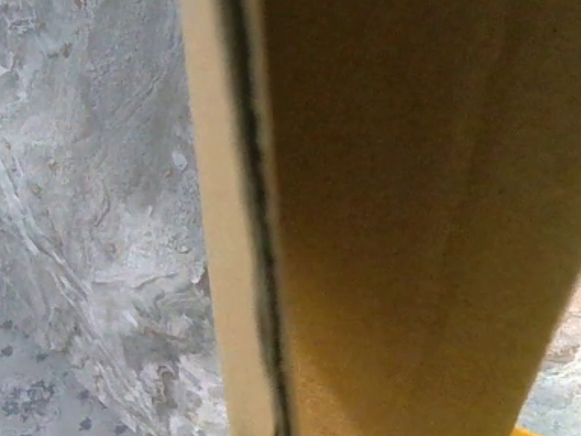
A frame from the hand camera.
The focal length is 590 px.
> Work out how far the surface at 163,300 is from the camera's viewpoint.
39.6 centimeters.
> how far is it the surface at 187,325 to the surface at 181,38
19.8 centimeters.
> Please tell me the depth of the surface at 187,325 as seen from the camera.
39.5 centimeters.
